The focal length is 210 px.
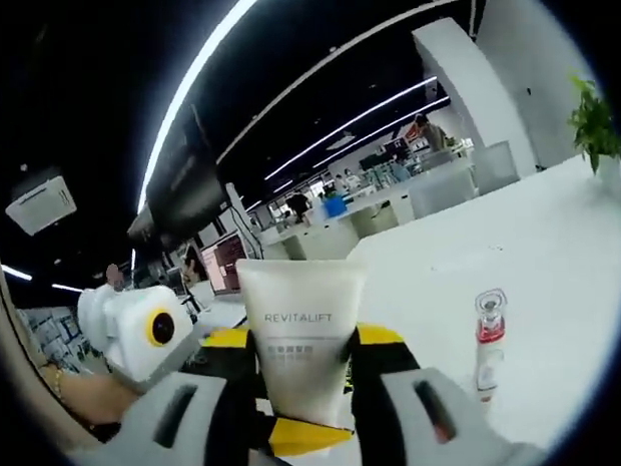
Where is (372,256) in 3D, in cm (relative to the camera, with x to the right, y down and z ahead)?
(28.4, 10.6, 93.8)

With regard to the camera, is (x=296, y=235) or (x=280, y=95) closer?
(x=280, y=95)

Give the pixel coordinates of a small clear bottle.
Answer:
[488,345]

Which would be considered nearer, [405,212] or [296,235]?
[405,212]

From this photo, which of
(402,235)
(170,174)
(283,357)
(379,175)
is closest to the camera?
(283,357)

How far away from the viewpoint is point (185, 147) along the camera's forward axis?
0.526 meters

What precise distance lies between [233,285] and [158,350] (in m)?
0.691

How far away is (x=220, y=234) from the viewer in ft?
2.545

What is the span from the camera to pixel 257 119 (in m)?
2.873

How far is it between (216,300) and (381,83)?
4352mm

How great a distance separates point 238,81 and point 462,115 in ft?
9.317

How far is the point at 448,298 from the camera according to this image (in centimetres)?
40.9

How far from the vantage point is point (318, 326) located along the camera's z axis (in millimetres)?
90

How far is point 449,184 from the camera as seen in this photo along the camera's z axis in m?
1.027

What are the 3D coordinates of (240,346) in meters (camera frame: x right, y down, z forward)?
(-0.031, 0.050, 0.080)

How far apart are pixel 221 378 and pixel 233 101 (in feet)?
9.994

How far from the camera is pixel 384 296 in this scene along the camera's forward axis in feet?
1.907

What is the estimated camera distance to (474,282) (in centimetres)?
39.3

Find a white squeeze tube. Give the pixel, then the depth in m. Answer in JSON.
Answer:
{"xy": [299, 339], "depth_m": 0.089}
